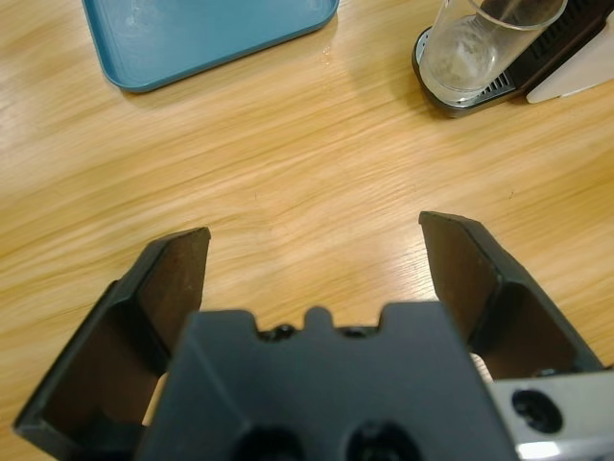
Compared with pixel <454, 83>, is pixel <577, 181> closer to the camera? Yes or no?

No.

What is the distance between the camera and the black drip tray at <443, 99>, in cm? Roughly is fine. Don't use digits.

Twenty-five centimetres.

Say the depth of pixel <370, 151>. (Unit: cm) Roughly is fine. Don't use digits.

Twenty-seven centimetres.

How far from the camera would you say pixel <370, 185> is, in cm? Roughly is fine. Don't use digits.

Twenty-seven centimetres.

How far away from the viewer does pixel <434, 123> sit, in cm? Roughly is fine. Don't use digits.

Twenty-seven centimetres.

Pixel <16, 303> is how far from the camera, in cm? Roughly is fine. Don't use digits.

Twenty-six centimetres.

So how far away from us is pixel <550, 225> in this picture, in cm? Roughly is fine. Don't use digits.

Twenty-seven centimetres.

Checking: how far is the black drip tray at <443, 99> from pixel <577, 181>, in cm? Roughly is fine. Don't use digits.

Sixteen centimetres.

